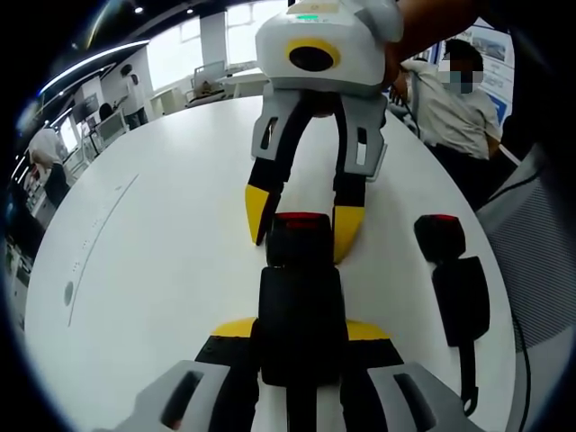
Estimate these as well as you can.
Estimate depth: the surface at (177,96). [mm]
It's 2888 millimeters away.
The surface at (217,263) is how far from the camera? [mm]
Roughly 155 millimeters from the viewpoint.
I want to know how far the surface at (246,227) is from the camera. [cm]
Roughly 17.9 centimeters from the viewpoint.
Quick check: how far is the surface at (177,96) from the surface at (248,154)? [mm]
4812 millimeters or so.
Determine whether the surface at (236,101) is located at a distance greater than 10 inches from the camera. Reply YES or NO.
YES
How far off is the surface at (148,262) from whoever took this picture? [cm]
About 15.1 centimeters.
